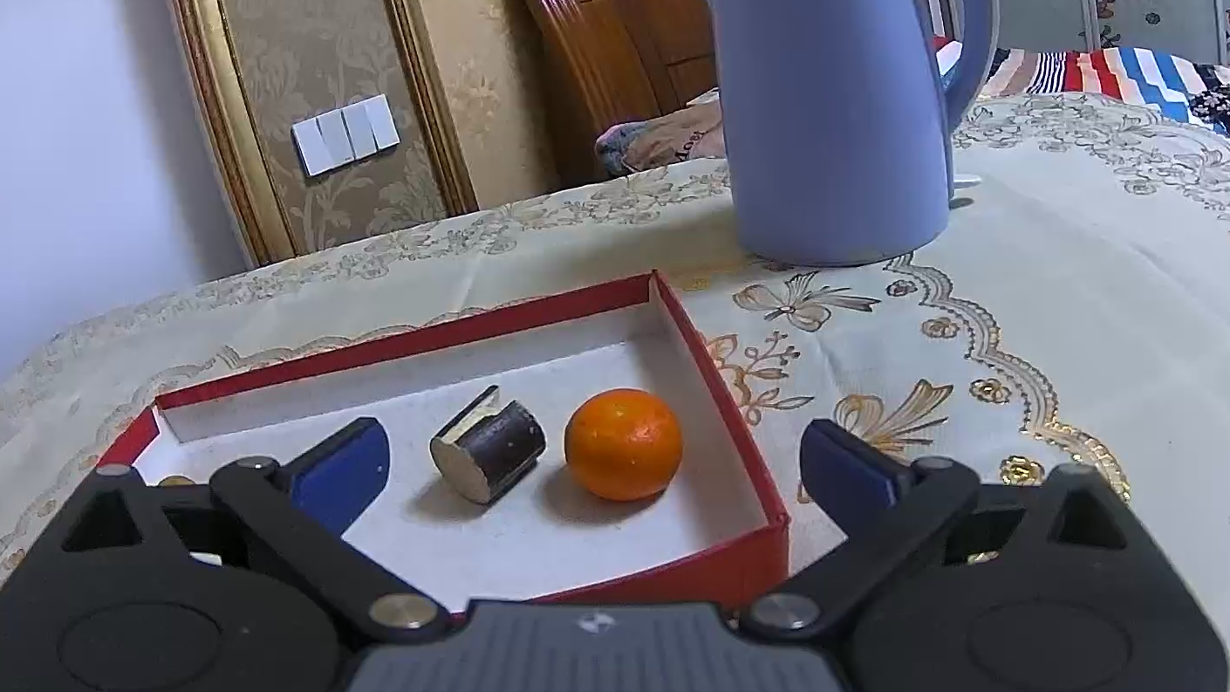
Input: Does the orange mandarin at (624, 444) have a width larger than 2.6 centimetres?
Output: yep
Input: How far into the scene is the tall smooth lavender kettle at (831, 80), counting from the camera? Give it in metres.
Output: approx. 0.341 metres
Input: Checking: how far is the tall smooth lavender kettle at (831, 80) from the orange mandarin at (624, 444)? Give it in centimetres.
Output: approx. 24.0 centimetres
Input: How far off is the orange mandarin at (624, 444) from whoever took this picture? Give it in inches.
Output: approx. 8.7 inches
